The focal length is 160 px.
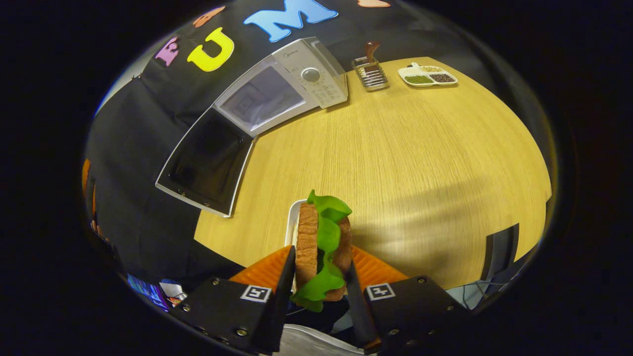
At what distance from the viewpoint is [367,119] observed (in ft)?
1.013

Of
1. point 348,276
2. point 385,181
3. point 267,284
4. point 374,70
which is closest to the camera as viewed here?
point 267,284

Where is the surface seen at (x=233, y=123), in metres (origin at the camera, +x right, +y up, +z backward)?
(-0.307, 0.238, -0.478)

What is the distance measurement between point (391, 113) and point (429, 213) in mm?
238

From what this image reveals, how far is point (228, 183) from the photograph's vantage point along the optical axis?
0.421 metres

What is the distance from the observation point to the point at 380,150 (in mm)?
257

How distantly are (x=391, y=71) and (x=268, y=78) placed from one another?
1.295 ft

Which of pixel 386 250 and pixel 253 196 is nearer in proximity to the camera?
pixel 386 250

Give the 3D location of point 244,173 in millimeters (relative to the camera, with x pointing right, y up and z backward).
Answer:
(-245, 28, -479)

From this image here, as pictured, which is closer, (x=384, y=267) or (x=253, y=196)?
(x=384, y=267)

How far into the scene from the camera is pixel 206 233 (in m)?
0.471

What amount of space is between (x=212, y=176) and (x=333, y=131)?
0.357 m

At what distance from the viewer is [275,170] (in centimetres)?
39.4

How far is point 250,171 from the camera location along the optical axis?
0.470 metres

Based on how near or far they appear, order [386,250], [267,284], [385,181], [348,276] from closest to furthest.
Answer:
1. [267,284]
2. [348,276]
3. [386,250]
4. [385,181]

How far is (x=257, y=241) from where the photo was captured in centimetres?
30.9

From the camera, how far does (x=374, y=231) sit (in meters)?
0.201

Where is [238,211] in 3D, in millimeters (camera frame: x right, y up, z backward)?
(-230, -98, -403)

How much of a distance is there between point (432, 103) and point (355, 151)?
0.219m

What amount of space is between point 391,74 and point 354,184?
1.402ft

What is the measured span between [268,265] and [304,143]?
0.337 metres

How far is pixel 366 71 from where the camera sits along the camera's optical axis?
297mm

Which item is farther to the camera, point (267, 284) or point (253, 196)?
point (253, 196)
